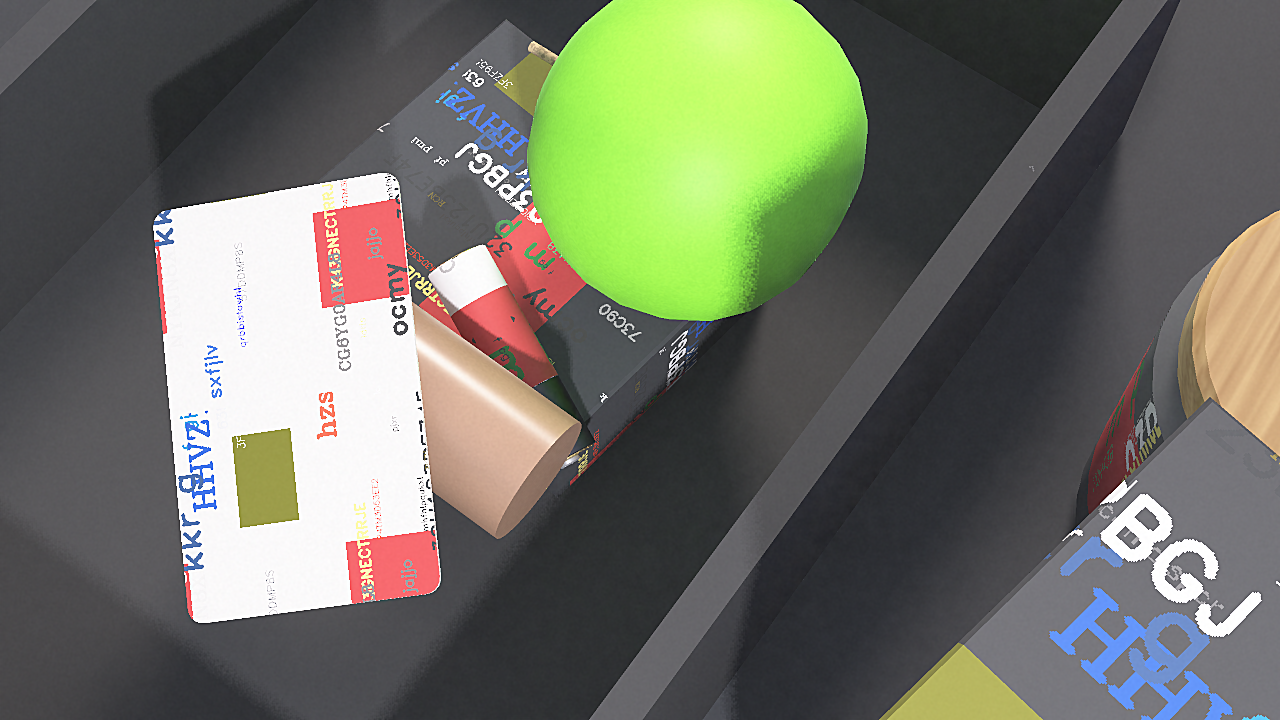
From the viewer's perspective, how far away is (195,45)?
0.51m

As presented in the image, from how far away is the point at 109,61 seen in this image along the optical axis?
1.582 feet

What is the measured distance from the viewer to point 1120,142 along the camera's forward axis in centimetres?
54.4

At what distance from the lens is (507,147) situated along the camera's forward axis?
1.639 ft

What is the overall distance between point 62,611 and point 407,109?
0.465 feet

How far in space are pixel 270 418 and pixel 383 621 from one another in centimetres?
7.1

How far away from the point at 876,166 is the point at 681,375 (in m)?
0.08

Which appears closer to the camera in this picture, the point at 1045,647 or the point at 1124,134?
the point at 1045,647

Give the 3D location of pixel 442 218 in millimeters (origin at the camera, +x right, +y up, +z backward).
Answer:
(-46, 33, -490)

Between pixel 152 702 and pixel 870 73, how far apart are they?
0.24 meters

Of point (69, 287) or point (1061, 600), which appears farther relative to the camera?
point (69, 287)

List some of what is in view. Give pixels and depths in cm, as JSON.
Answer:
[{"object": "card", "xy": [296, 400], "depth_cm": 42.8}]

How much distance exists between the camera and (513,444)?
1.393 ft

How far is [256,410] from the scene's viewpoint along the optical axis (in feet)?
1.41

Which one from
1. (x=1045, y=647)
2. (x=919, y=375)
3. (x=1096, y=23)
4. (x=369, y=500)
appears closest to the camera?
(x=1045, y=647)

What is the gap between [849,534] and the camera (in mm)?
494

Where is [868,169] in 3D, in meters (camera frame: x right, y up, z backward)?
(0.058, 0.048, -0.535)

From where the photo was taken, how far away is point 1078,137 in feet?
1.55
